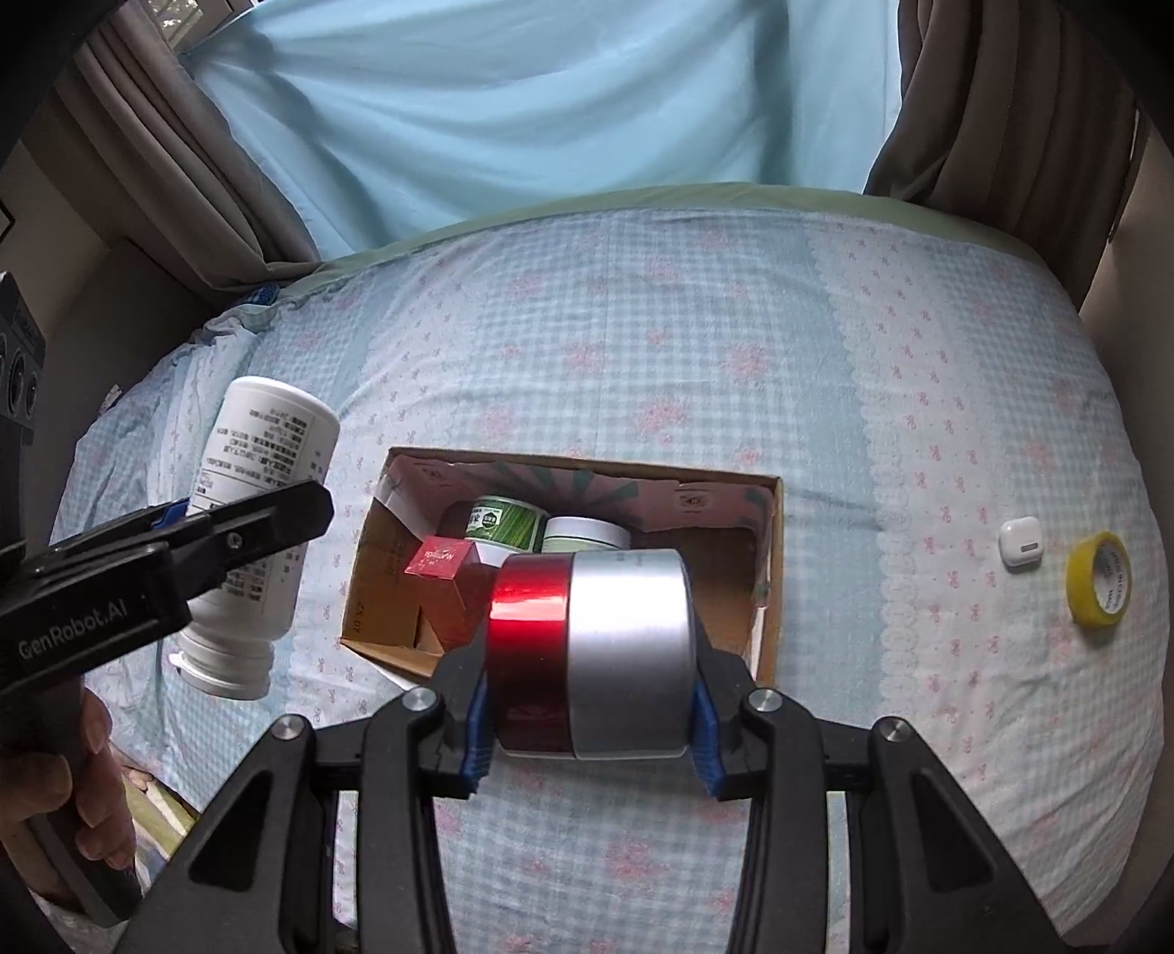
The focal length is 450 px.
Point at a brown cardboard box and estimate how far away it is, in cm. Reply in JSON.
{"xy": [723, 521], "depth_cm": 34.8}
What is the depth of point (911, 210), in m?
0.443
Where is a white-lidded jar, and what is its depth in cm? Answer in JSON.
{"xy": [569, 534], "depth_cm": 33.1}
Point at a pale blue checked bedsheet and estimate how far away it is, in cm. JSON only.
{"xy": [923, 389], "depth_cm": 35.6}
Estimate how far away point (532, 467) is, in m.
0.332
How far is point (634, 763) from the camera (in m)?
0.314
